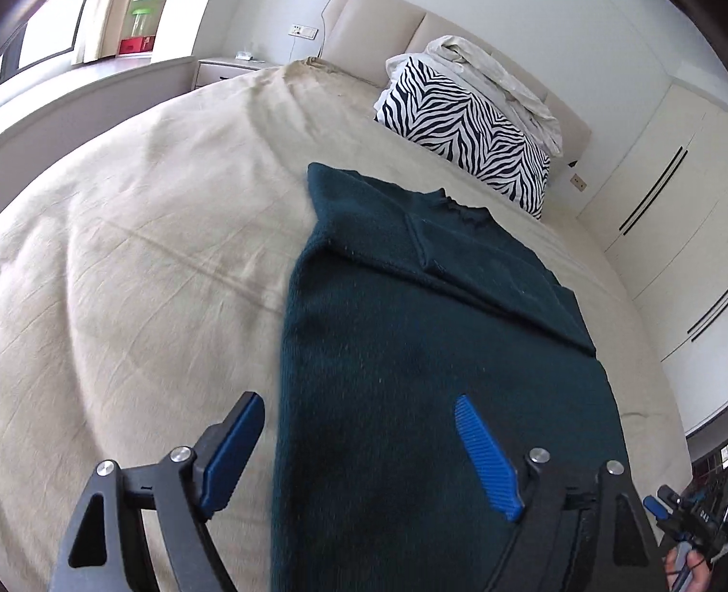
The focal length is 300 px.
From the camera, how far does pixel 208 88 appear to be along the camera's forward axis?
18.98 inches

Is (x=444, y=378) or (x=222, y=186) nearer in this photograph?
(x=444, y=378)

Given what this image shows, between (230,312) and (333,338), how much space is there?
2.80 inches

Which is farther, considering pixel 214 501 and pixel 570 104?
pixel 570 104

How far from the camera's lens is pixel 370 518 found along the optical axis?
126 mm

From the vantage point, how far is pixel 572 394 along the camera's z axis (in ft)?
0.948

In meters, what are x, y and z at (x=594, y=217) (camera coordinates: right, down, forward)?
(1.982, -0.715, 1.917)

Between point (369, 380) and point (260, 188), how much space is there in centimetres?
21.8

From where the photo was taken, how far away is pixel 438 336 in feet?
0.805

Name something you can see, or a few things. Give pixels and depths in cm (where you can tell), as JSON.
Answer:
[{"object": "beige bed", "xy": [142, 270], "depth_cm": 16.3}, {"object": "nightstand", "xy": [224, 71]}, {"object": "zebra-striped pillow", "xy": [464, 131], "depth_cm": 73.4}, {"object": "dark teal sweater", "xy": [406, 342], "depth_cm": 22.5}]

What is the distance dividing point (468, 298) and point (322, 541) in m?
0.261

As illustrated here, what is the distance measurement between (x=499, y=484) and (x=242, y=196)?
0.287 metres

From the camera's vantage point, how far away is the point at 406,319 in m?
0.241

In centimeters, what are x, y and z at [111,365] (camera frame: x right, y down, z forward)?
(-14.4, 3.7, 11.9)

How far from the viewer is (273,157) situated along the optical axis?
0.332 meters

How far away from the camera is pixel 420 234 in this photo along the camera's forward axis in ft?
1.070

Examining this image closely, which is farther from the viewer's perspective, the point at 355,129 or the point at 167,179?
the point at 355,129

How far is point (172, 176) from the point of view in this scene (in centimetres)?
23.8
